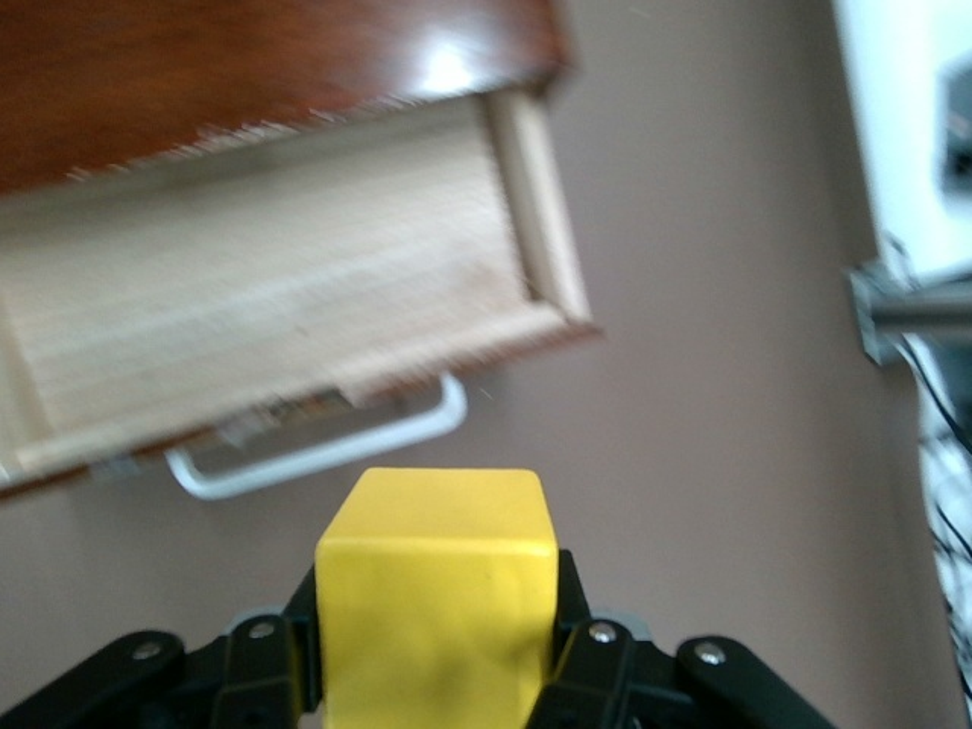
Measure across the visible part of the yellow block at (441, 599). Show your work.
Real size ≈ 5.0 cm
Opposite edges: (318, 599), (555, 599)
Size in the image = 555 - 318 = 237 px
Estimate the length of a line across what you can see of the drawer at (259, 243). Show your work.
Real size ≈ 13.0 cm
Opposite edges: (233, 136), (298, 403)
Size in the image = sqrt((298 - 233)^2 + (403 - 136)^2) = 275 px
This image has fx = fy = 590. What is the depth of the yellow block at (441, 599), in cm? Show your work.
Distance from the camera = focal length * real size / size in the image = 590 * 5.0 / 237 = 12.4 cm
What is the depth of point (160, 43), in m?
0.257
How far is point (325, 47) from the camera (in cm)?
27.1
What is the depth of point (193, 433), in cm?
30.0
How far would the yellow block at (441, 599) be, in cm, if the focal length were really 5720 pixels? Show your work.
Distance from the camera = focal length * real size / size in the image = 5720 * 5.0 / 237 = 120.7 cm
